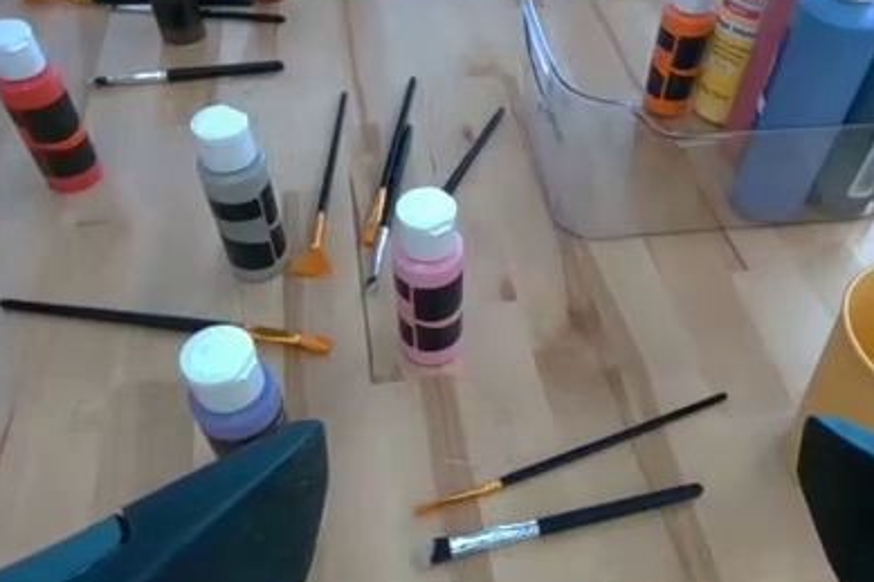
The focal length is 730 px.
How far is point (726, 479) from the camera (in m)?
0.36
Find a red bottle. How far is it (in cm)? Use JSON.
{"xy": [25, 77], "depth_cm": 39.6}
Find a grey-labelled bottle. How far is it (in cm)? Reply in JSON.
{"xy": [234, 176], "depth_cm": 36.0}
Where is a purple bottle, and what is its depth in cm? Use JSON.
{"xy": [234, 394], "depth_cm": 26.8}
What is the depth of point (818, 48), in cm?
37.8
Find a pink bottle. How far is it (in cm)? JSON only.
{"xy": [430, 239], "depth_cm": 31.7}
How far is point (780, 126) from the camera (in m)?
0.42
